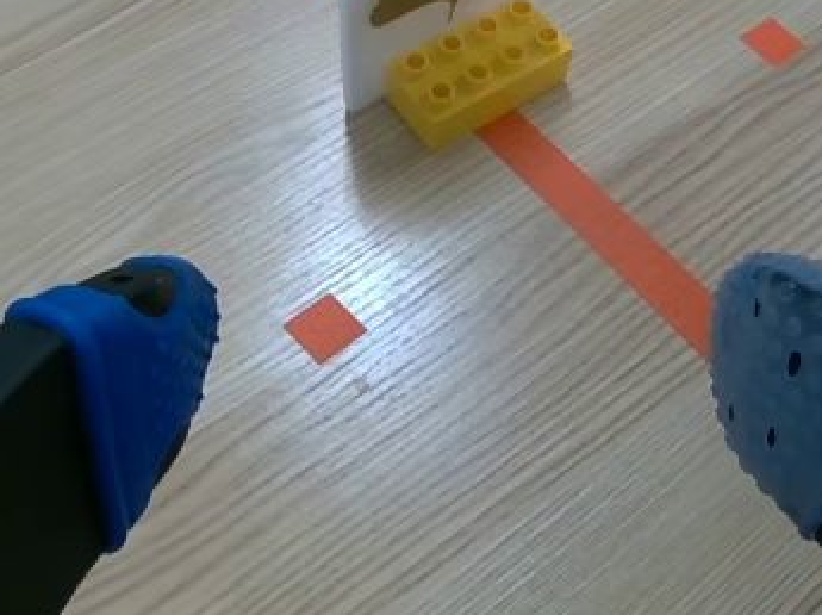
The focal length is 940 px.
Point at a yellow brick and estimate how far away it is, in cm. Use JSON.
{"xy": [494, 63], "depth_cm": 33.4}
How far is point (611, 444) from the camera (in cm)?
28.2
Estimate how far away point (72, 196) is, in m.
0.333
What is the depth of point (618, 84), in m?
0.350
